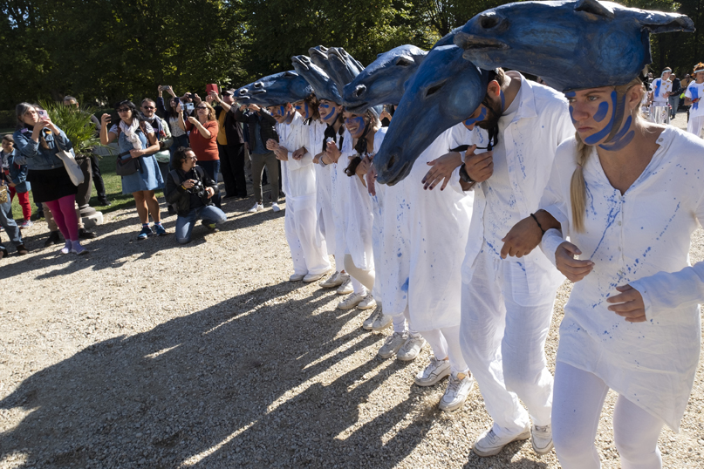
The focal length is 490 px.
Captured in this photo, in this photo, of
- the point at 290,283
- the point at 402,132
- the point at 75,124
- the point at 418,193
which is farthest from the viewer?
the point at 75,124

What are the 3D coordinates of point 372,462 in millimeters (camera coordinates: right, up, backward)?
(141, -1395, -3181)

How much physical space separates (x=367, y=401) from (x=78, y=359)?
117 inches

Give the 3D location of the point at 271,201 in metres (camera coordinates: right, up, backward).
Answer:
(-1.63, 0.71, -10.59)

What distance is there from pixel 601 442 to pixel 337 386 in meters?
1.94

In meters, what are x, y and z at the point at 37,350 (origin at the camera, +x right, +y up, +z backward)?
(-3.06, -1.12, -5.40)

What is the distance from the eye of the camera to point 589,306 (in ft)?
6.52

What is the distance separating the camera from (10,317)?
6287 mm

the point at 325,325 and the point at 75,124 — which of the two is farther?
the point at 75,124

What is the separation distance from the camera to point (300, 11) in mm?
19822

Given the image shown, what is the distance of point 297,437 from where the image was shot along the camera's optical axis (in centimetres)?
351

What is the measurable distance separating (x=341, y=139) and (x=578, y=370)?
3.43 meters

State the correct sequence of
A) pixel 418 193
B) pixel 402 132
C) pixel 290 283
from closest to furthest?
pixel 402 132, pixel 418 193, pixel 290 283

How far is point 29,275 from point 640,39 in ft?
27.1

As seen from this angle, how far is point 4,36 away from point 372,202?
30583 millimetres

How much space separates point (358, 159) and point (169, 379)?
2449 millimetres

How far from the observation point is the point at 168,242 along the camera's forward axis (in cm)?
854

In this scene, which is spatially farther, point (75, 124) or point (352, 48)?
point (352, 48)

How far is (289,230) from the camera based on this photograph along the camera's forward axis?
613cm

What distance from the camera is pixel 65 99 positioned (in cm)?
1020

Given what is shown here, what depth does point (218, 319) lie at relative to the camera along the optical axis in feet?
18.2

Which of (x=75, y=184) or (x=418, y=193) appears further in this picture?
(x=75, y=184)

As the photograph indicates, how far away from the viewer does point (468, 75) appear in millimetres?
2317
